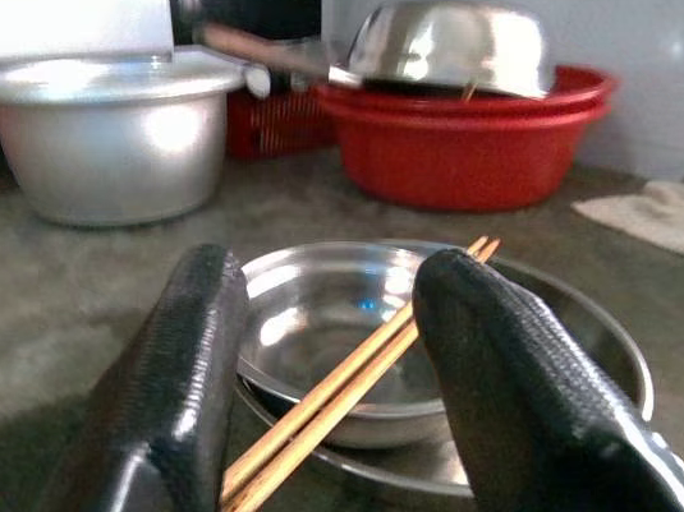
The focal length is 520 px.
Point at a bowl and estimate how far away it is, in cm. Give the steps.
Position in the image: (450, 44)
Endpoints: (357, 34), (547, 54)
Apparent size = sqrt((547 - 357)^2 + (54 - 34)^2) = 191 px
Physical size ≈ 16.6 cm
Depth = focal length * physical size / apparent size = 520 * 16.6 / 191 = 45.2 cm
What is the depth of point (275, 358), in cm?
26.3
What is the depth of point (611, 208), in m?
0.454
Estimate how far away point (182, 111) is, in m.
0.406
